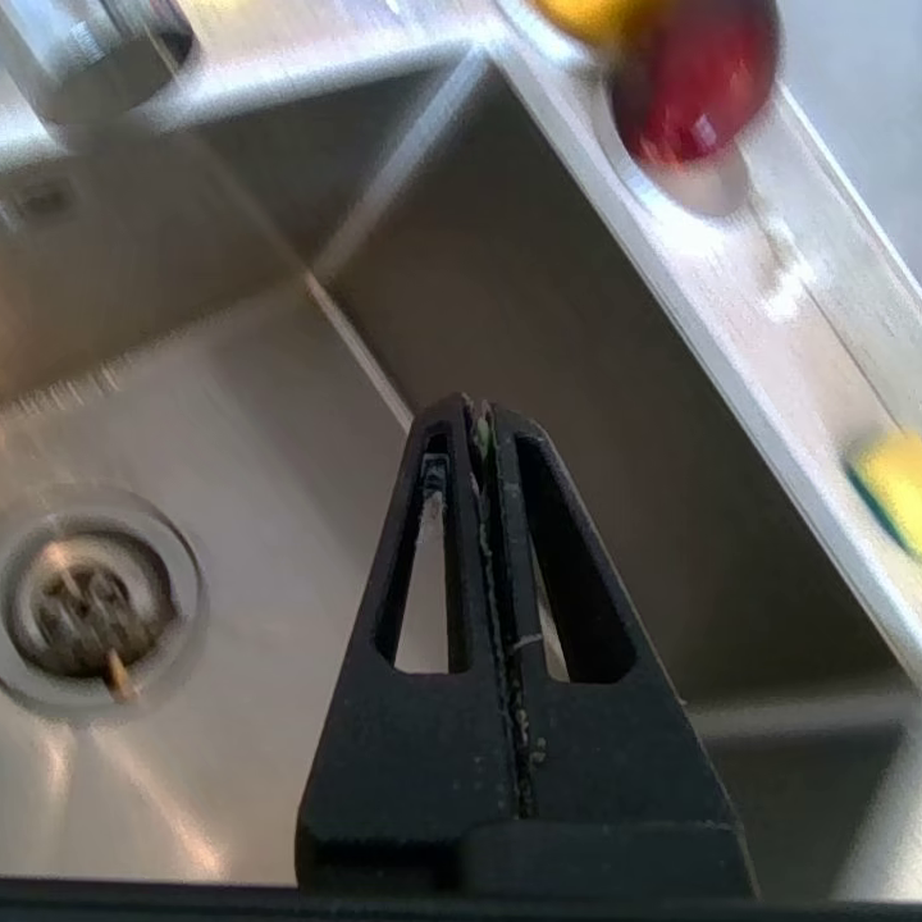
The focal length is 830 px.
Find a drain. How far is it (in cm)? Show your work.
Pixel: (80, 574)
Opposite edges: (82, 487), (82, 707)
Size in pixels = 707 − 487 = 220 px
Actual size ≈ 10.6 cm
Depth = focal length × actual size ÷ size in pixels = 830 × 10.6 ÷ 220 = 40.0 cm
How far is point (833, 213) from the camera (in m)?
0.439
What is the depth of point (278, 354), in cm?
50.1
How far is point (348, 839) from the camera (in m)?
0.067
